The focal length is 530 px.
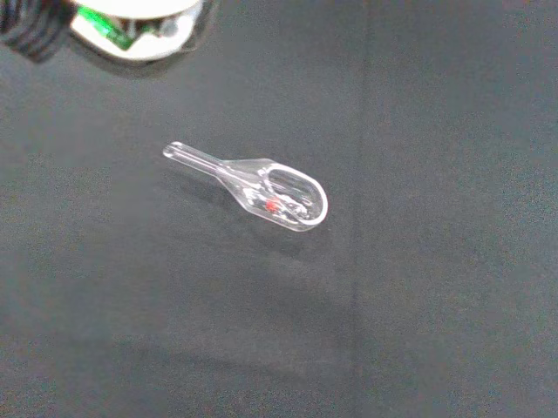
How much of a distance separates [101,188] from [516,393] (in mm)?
283

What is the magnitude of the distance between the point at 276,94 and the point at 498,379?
24.2 centimetres

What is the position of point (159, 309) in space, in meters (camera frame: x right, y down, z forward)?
(-0.068, 0.056, 0.297)

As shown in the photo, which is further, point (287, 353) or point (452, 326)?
point (452, 326)

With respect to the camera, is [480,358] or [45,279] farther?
[480,358]

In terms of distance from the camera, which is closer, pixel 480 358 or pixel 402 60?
pixel 480 358

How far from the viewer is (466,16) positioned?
49.7cm

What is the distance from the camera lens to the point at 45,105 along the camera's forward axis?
33.8cm

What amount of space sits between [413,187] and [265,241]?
0.404ft

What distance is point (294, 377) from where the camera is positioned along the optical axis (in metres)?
0.300

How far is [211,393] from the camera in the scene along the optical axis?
11.17 inches

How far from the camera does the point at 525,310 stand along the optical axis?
363mm

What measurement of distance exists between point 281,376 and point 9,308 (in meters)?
0.148

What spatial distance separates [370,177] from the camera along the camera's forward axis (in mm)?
380

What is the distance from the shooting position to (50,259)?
294 mm

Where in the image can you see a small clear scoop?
(270, 193)

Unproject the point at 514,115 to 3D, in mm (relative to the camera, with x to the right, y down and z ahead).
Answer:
(196, -79, 451)

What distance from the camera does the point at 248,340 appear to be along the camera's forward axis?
11.90 inches
